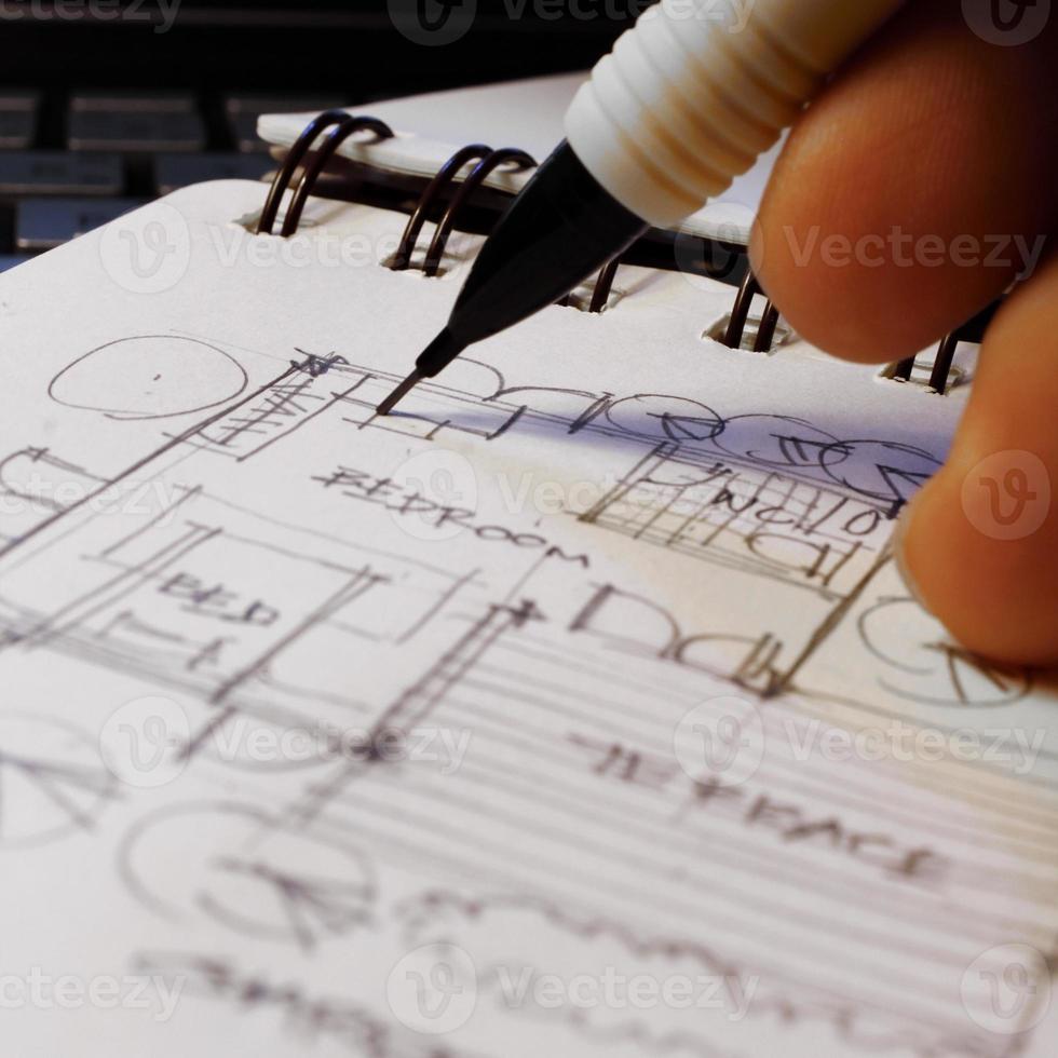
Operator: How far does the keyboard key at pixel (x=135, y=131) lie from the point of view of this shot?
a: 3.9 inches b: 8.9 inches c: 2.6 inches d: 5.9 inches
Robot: b: 8.9 inches
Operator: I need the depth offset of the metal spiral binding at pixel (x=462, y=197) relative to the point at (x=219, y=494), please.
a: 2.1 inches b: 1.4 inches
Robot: b: 1.4 inches
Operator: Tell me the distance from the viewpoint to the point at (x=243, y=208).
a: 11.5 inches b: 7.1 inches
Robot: b: 7.1 inches
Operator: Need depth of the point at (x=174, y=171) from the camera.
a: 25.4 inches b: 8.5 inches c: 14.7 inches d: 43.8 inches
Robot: b: 8.5 inches
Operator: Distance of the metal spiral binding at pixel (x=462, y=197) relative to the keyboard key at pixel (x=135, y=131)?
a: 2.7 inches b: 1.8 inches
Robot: a: 2.7 inches
